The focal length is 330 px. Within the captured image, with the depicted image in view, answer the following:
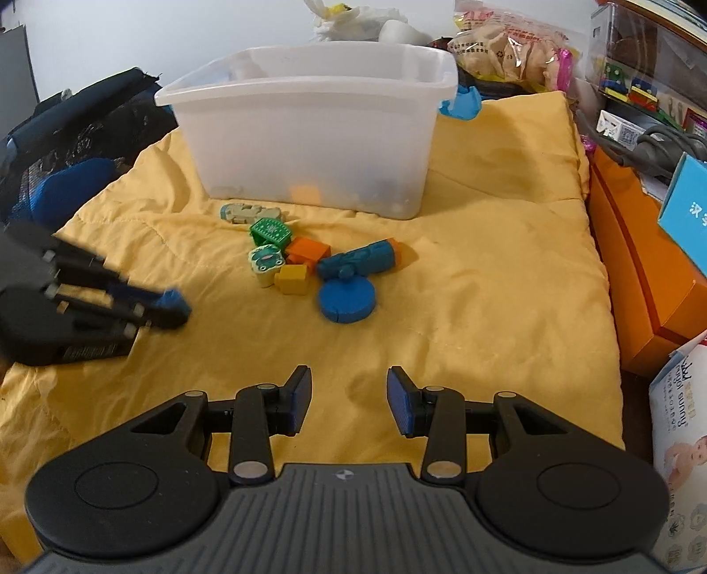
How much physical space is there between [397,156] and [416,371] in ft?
0.55

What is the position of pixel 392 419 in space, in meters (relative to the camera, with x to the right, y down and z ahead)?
(0.023, 0.066, 0.170)

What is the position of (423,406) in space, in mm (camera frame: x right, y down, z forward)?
(23, 33, 96)

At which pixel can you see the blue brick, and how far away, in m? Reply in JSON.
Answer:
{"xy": [170, 299], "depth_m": 0.205}

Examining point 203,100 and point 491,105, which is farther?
point 491,105

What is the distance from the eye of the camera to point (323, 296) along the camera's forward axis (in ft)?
0.73

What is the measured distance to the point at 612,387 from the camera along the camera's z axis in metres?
0.16

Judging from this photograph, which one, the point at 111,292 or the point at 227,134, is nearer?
the point at 111,292

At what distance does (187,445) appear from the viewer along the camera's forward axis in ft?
0.20

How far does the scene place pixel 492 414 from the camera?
0.08 m

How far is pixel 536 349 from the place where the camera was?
19.3 cm

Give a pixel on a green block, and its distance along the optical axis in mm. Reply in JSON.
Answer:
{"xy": [270, 232], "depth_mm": 251}

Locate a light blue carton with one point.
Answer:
[687, 208]

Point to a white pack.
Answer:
(681, 446)

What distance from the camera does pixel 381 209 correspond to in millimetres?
296

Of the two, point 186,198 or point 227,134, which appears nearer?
point 227,134

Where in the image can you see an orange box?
(641,265)

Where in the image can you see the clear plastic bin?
(318, 133)

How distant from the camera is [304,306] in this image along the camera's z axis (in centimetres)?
22.6

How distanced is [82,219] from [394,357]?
411mm

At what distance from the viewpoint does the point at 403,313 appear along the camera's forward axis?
0.22m

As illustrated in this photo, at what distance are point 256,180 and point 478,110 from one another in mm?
216

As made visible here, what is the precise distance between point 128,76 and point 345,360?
2.573ft
